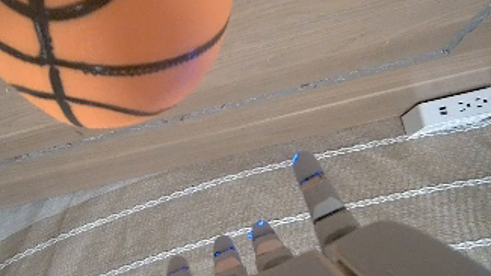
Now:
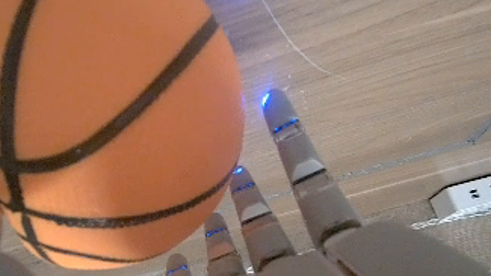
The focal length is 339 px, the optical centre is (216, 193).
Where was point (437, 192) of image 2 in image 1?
[409, 108]
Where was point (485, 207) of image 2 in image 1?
[451, 125]
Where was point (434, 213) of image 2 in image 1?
[403, 130]
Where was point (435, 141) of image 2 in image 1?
[412, 47]
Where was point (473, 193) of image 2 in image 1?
[442, 110]
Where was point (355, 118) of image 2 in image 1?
[336, 12]
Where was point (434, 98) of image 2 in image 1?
out of view
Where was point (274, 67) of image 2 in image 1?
out of view
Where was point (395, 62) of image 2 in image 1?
out of view
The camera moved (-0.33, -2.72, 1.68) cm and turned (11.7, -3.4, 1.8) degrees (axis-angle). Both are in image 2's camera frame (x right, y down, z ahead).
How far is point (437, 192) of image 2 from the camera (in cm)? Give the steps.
In image 1: (409, 108)
Lens distortion: small, but non-square pixels can throw off triangulation
Depth: about 61.8 cm
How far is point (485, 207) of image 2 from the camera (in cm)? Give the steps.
In image 1: (451, 125)
Lens distortion: small, but non-square pixels can throw off triangulation
Depth: about 59.9 cm
